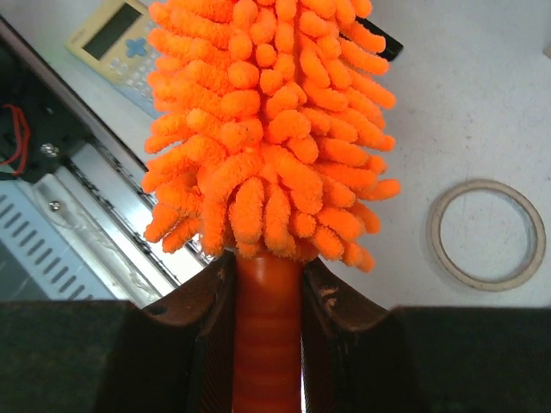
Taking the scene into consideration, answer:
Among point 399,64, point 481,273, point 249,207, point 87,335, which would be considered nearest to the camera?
point 87,335

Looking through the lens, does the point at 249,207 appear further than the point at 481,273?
No

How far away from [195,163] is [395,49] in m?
0.275

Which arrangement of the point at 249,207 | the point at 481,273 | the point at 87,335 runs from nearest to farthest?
1. the point at 87,335
2. the point at 249,207
3. the point at 481,273

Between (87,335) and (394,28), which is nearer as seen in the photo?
(87,335)

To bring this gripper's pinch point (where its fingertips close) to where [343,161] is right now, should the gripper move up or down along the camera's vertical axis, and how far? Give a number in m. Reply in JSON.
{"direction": "up", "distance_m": 0.034}

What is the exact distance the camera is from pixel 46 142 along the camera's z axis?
0.971ft

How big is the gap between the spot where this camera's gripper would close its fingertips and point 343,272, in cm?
14.9

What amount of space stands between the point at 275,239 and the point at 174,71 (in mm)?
68

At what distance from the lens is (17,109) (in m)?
0.299

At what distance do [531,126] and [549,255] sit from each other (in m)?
0.115

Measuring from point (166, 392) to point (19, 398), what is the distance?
0.090 feet

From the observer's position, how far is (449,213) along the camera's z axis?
289 millimetres

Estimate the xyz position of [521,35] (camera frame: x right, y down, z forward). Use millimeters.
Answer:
(231, -163, 317)

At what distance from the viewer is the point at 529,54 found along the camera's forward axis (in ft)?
1.029

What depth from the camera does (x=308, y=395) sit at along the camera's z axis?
0.095m

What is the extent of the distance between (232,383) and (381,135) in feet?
0.322

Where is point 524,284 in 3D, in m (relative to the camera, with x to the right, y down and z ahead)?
(0.206, 0.061, 0.278)

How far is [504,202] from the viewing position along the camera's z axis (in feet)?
0.950

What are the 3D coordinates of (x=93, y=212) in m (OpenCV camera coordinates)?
(-0.157, 0.002, 0.294)

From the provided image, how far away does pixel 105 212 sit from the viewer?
0.294 meters

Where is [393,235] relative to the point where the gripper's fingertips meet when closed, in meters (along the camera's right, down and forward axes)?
(0.102, 0.004, 0.137)

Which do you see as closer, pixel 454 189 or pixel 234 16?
pixel 234 16

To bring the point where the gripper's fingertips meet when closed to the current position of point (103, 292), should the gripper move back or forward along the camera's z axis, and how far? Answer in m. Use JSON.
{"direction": "forward", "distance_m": 0.131}

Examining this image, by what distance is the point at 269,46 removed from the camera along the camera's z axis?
0.112 meters

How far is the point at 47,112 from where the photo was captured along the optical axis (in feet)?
0.996

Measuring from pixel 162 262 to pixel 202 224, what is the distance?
0.201 metres
